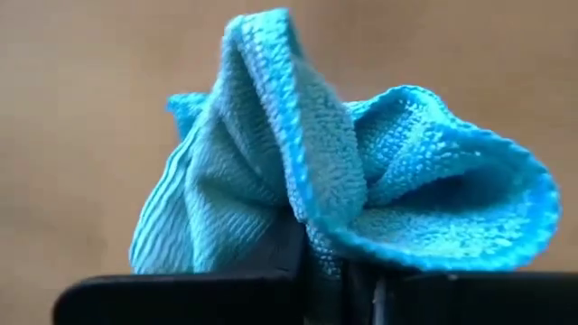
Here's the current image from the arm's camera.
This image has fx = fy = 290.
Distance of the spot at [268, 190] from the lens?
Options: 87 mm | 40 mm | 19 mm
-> 87 mm
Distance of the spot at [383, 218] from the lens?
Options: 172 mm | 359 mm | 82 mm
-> 82 mm
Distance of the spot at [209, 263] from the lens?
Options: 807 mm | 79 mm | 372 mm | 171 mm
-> 79 mm
